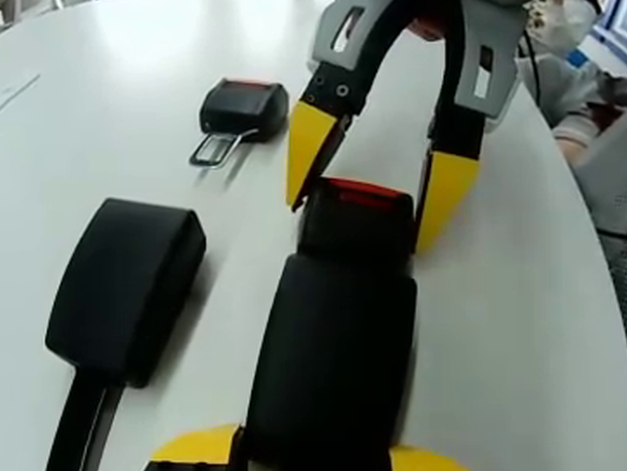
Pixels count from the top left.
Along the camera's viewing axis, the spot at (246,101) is 21.8 centimeters out.
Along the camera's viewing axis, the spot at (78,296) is 11.9 centimeters out.
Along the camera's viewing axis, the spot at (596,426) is 12.1 centimeters out.
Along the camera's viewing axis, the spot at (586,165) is 24.2 centimeters out.
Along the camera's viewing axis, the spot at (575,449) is 11.5 centimeters out.
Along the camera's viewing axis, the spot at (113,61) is 32.0 centimeters out.
